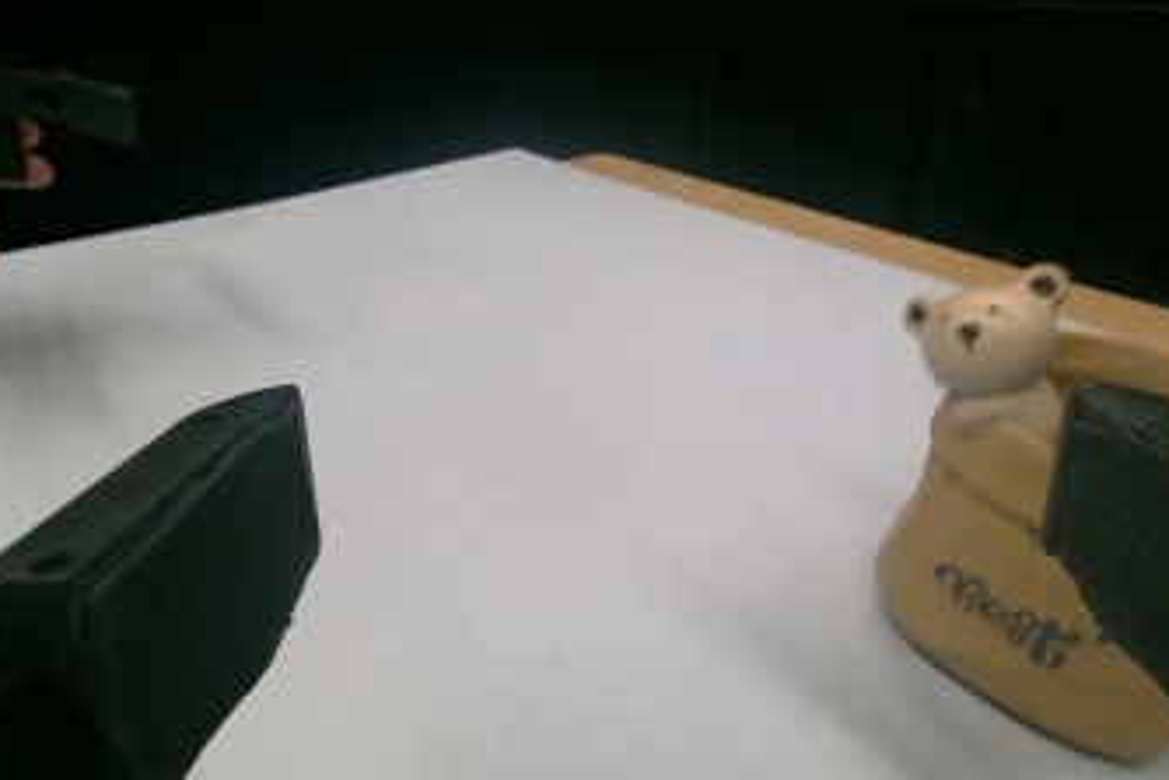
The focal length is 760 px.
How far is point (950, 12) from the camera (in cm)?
108.9
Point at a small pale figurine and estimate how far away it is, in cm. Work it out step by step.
Position in the image: (985, 330)
Edges: (981, 430), (985, 286)
Size in the image = √((985 − 981)² + (430 − 286)²) = 144 px
True size ≈ 3.2 cm
Distance = focal length × true size ÷ size in the image = 760 × 3.2 ÷ 144 = 16.9 cm
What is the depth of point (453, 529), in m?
0.26
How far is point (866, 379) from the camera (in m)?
0.34
